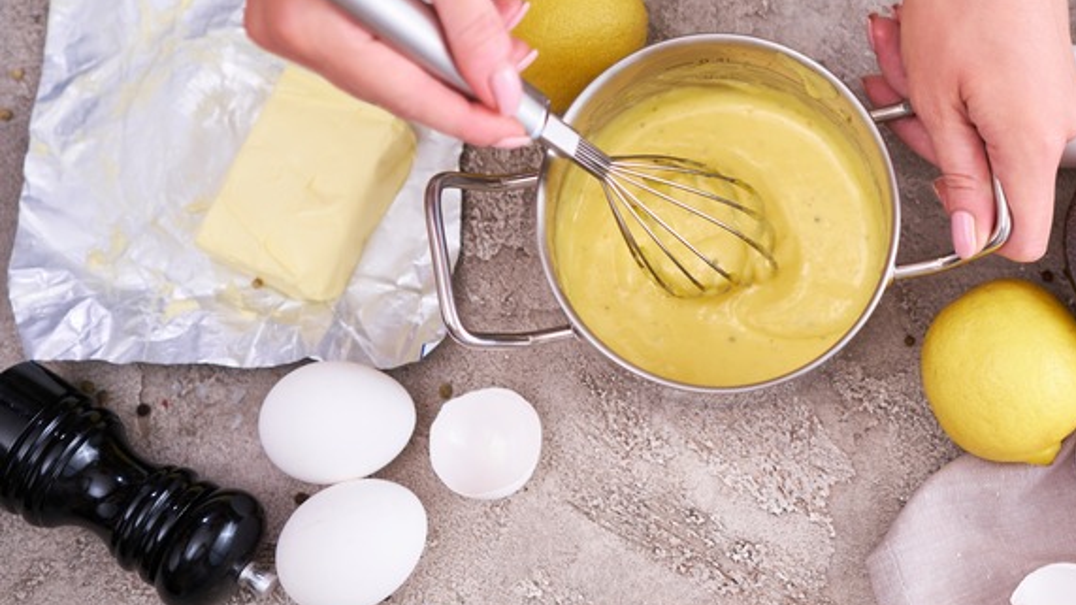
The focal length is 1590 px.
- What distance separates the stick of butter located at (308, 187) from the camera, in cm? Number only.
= 61.0
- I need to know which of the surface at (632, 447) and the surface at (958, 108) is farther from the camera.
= surface at (632, 447)
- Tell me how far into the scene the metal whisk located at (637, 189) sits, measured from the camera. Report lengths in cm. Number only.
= 57.1
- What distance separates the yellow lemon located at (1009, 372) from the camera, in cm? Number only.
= 56.5
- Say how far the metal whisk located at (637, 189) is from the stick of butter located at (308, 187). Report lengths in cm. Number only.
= 13.5
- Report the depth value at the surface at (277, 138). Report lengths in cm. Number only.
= 61.3
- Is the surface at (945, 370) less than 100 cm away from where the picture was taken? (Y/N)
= Y
